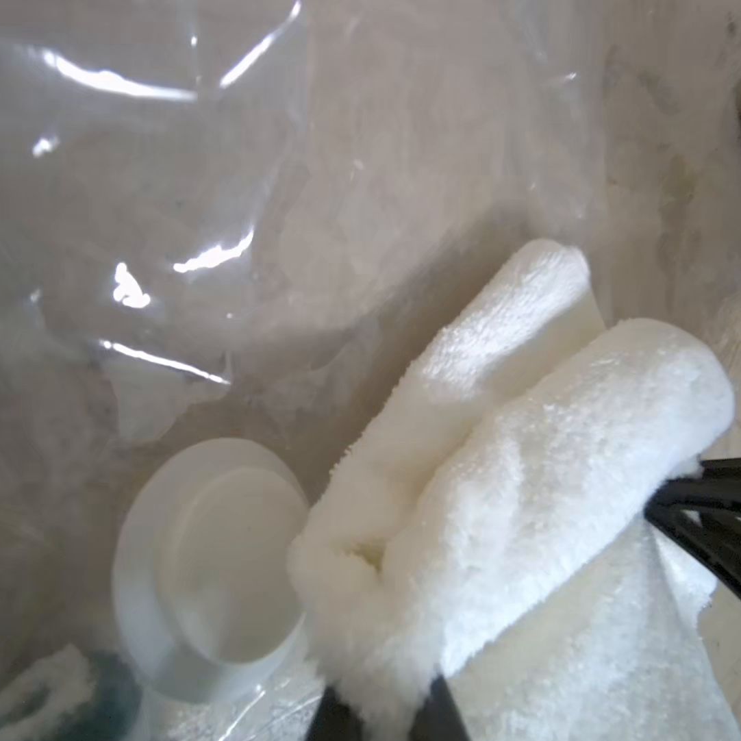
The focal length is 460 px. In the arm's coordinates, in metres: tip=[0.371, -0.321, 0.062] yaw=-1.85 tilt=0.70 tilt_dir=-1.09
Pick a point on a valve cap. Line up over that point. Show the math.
Valve cap: at (214, 569)
Spot straight below the gripper: (303, 582)
Gap right in the picture ≈ -0.026 m
Gap up in the picture ≈ 0.009 m
Picture right, in the arm's axes = (cos(yaw), sin(yaw)) = (cos(-1.85), sin(-1.85)) = (-0.276, -0.961)
Picture up, in the arm's axes = (-sin(yaw), cos(yaw)) = (0.961, -0.276)
Move = gap right × picture right + gap up × picture up = -0.026 × (-0.276, -0.961) + 0.009 × (0.961, -0.276) = (0.016, 0.023) m
Target = tip + move = (0.371, -0.321) + (0.016, 0.023) = (0.387, -0.298) m
Length of the move = √(0.016² + 0.023²) = 0.028 m
Lined up to begin with (within 0.02 m)? 0.028 ≥ 0.02, so no
